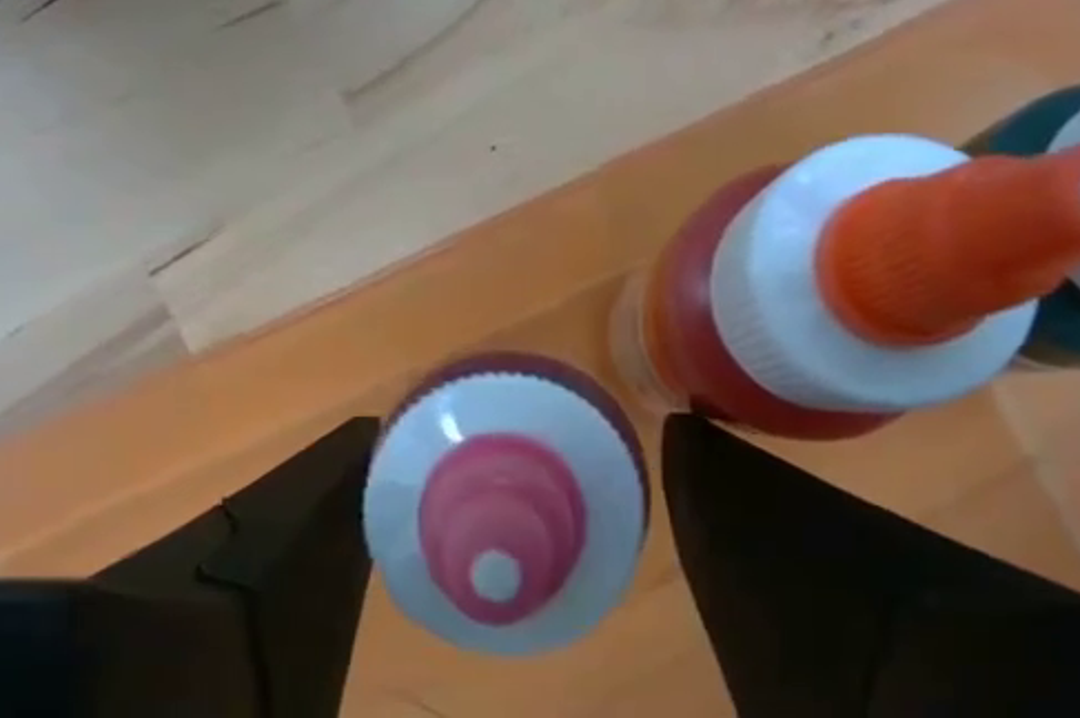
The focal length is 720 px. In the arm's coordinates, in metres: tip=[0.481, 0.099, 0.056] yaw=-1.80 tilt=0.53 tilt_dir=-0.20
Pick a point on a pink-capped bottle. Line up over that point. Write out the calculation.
Pink-capped bottle: at (504, 508)
Spot straight below the gripper: (528, 451)
Error right in the picture ~ -0.005 m
Error up in the picture ~ -0.005 m
Picture right, in the arm's axes = (cos(yaw), sin(yaw)) = (cos(-1.80), sin(-1.80)) = (-0.227, -0.974)
Picture up, in the arm's axes = (-sin(yaw), cos(yaw)) = (0.974, -0.227)
Move = error right * picture right + error up * picture up = -0.005 * (-0.227, -0.974) + (-0.005) * (0.974, -0.227) = (-0.004, 0.006) m
Goal = tip + move = (0.481, 0.099) + (-0.004, 0.006) = (0.477, 0.105) m
Length of the move = sqrt((-0.004)**2 + 0.006**2) = 0.007 m
Lined up to begin with (within 0.02 m)? 0.007 < 0.02, so yes
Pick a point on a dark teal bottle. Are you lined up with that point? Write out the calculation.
Dark teal bottle: at (1074, 326)
Spot straight below the gripper: (528, 451)
Error right in the picture ~ 0.061 m
Error up in the picture ~ 0.013 m
Picture right, in the arm's axes = (cos(yaw), sin(yaw)) = (cos(-1.80), sin(-1.80)) = (-0.227, -0.974)
Picture up, in the arm's axes = (-sin(yaw), cos(yaw)) = (0.974, -0.227)
Move = error right * picture right + error up * picture up = 0.061 * (-0.227, -0.974) + 0.013 * (0.974, -0.227) = (-0.001, -0.062) m
Goal = tip + move = (0.481, 0.099) + (-0.001, -0.062) = (0.480, 0.037) m
Length of the move = sqrt((-0.001)**2 + (-0.062)**2) = 0.062 m
Lined up (within 0.02 m)? 0.062 >= 0.02, so no
